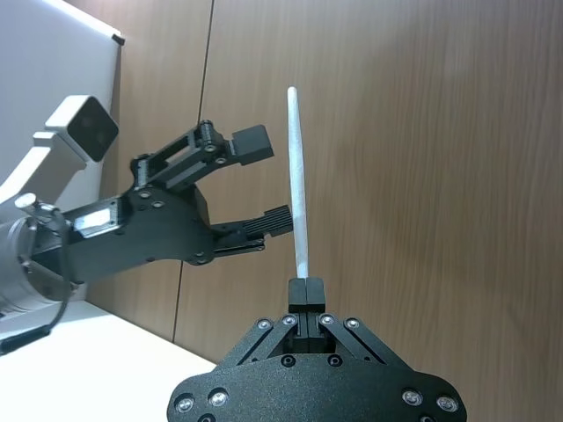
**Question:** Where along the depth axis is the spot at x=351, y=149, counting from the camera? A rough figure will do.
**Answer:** It's 45cm away.

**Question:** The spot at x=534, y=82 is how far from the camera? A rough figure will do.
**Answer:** Around 33cm.

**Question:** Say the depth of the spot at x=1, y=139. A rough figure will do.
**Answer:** Estimated at 65cm.

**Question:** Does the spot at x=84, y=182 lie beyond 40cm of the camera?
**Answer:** yes

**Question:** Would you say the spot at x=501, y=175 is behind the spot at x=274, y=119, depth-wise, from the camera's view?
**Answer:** no

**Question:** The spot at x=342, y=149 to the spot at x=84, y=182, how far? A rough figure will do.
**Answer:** Estimated: 64cm.

